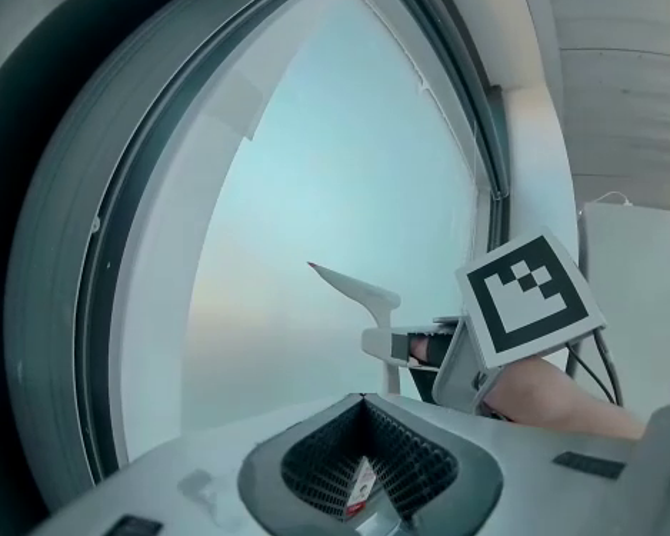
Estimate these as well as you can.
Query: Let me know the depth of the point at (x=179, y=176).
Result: 141mm
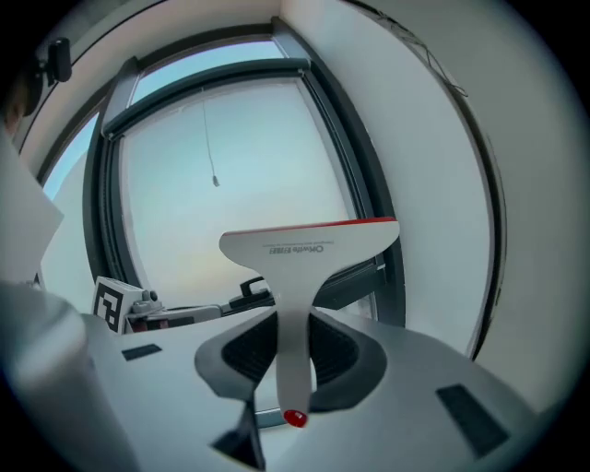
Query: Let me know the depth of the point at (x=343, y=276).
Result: 379mm
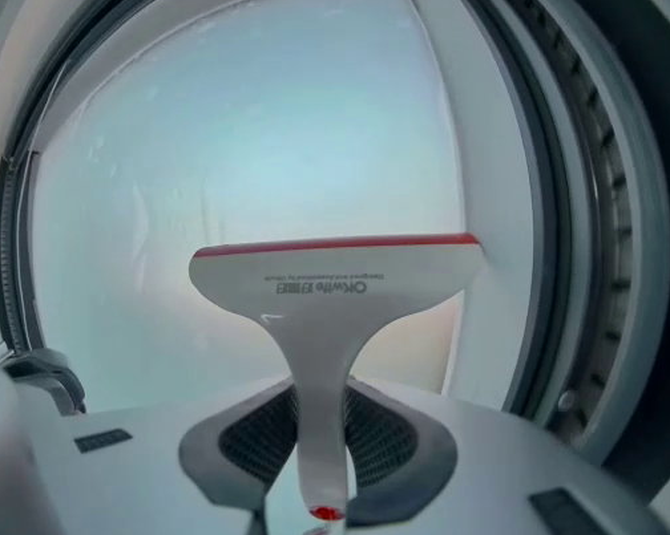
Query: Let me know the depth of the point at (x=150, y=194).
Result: 118mm
